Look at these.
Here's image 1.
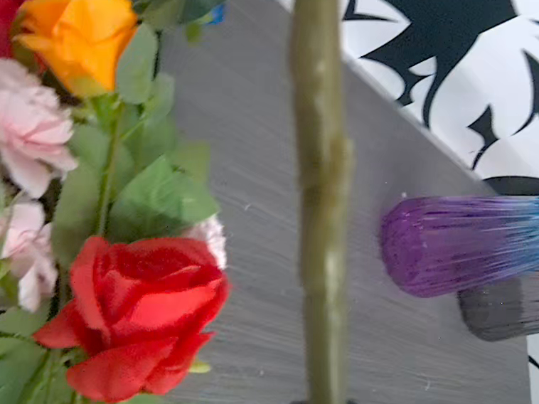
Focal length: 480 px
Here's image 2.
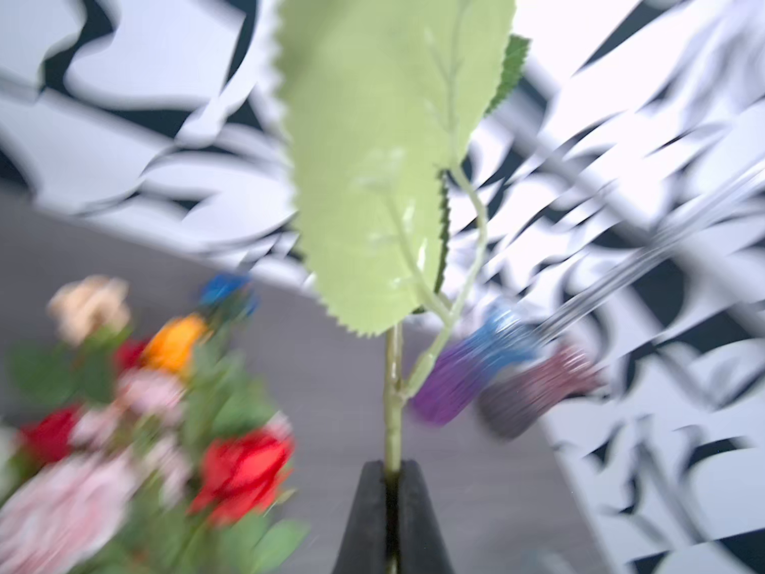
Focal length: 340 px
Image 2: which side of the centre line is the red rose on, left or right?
left
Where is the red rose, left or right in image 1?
left
